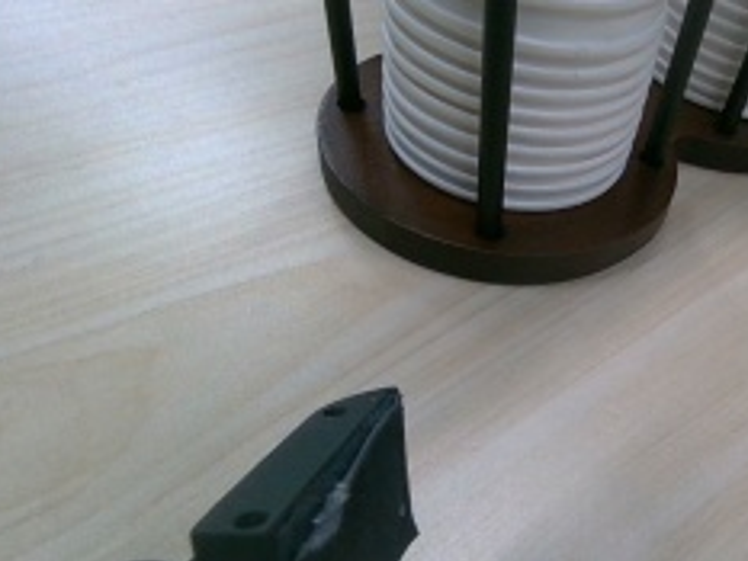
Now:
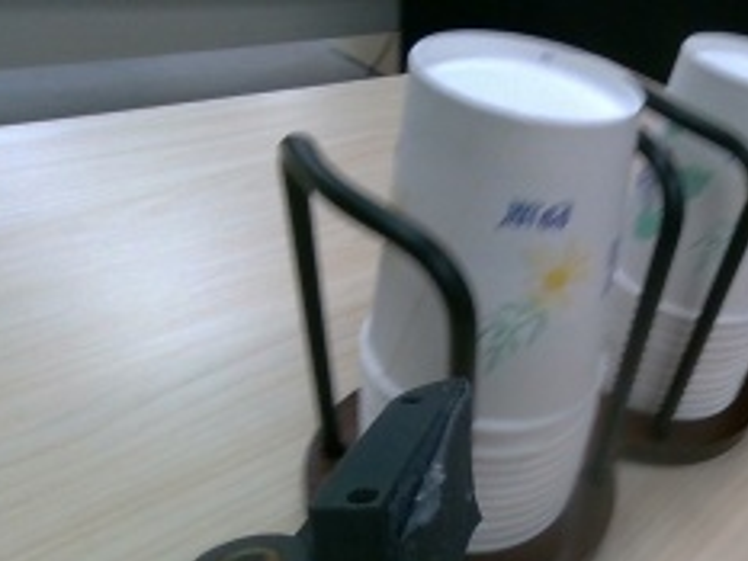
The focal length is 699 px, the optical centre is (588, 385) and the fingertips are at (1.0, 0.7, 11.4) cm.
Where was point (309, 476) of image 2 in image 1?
[327, 132]
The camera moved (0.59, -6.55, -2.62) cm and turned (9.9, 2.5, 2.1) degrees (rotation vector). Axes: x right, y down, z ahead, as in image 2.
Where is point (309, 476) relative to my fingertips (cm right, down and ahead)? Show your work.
Match in image 1: (327, 132)
Lens distortion: small
With the camera's turn undone = (327, 132) rotated by (-9.9, -2.5, -2.1) degrees = (297, 268)
Parallax in y = 268 - 476 = -208 px
Pixels from centre = 268 - 385 = -117 px
Depth = (focal length × move down - pixels from centre × move ahead) / parallax = (699 × (-6.55) - (-117) × (-2.62)) / (-208) = (-4578.45 - 306.54) / (-208) = -4884.99 / (-208) = 23.5 cm
Right of the camera = (x - centre x) × depth / focal length = (309 - 588) × 23.5 / 699 = -9.4 cm
Down from the camera = (y - centre y) × depth / focal length = (476 - 385) × 23.5 / 699 = 3.1 cm
From the fingertips = (right, down, depth) - fingertips = (-9.4, 3.1, 23.5) - (1.0, 0.7, 11.4) = (-10.4, 2.4, 12.1) cm
Between the fingers? no
